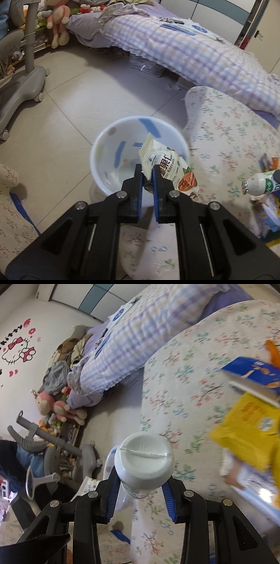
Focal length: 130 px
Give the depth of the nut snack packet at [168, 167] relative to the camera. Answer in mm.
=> The range from the camera to the nut snack packet at [168, 167] is 128 millimetres.
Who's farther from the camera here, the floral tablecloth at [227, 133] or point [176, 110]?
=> Looking at the floral tablecloth at [227, 133] and point [176, 110], the one further back is point [176, 110].
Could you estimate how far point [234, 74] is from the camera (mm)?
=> In this image, the depth of point [234, 74] is roughly 395 millimetres.
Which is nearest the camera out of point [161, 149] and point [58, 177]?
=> Weighing point [161, 149] against point [58, 177] for camera distance, the nearer is point [161, 149].
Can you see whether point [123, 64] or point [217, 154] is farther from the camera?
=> Between point [123, 64] and point [217, 154], the one lying at greater depth is point [123, 64].
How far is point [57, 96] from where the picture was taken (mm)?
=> The photo places point [57, 96] at a depth of 652 millimetres.
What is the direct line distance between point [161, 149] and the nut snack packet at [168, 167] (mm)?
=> The actual distance between point [161, 149] and the nut snack packet at [168, 167] is close to 21 millimetres.
